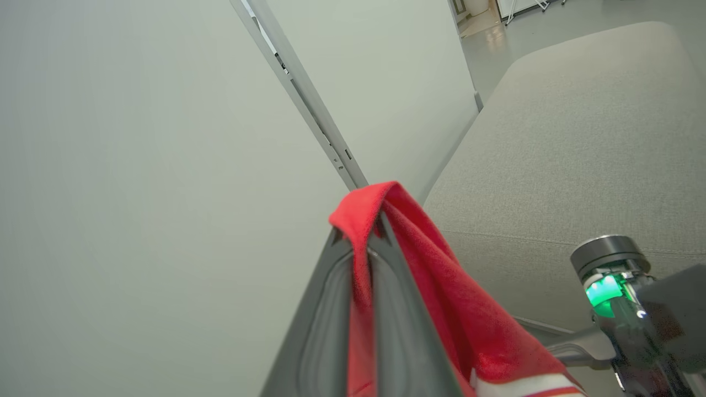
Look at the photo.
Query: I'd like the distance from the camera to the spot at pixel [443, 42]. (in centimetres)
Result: It's roughly 110.3 cm from the lens.
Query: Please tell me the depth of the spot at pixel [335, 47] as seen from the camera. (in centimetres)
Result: Looks like 71.3 cm.
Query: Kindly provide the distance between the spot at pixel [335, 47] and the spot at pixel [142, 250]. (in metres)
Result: They're about 0.634 m apart.
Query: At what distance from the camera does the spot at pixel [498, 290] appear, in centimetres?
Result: 54.5 cm, roughly.
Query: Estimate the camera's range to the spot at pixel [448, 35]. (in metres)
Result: About 1.126 m from the camera.
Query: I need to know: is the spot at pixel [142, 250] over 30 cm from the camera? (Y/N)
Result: Y.
